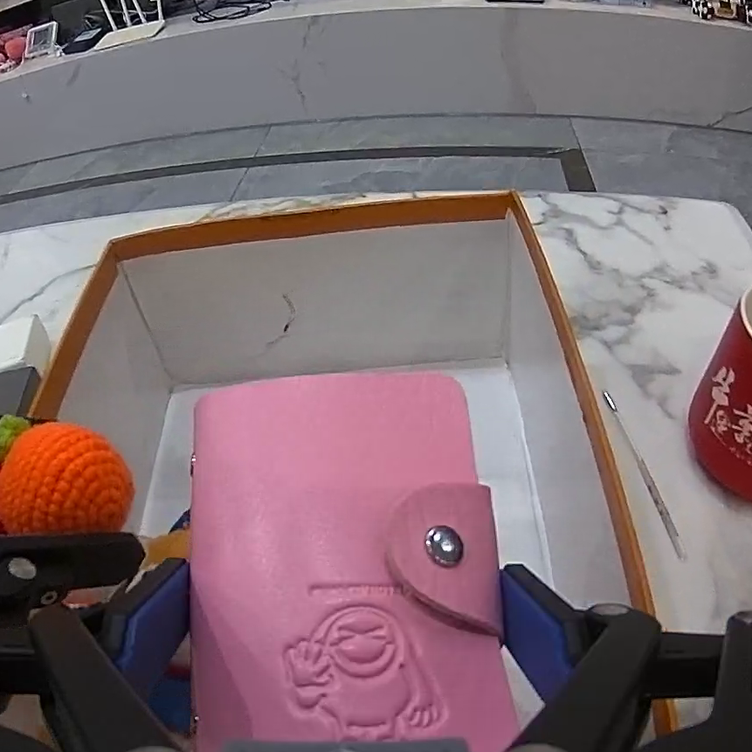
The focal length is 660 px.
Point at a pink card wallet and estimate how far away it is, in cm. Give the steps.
Position in the image: (336, 624)
Opposite edges: (191, 574), (497, 568)
Size in the image = √((497 - 191)² + (574 - 568)²) = 306 px
Physical size ≈ 6.3 cm
Depth = focal length · physical size / size in the image = 660 · 6.3 / 306 = 13.6 cm
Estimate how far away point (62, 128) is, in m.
1.712
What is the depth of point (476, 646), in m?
0.124
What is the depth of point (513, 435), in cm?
35.8
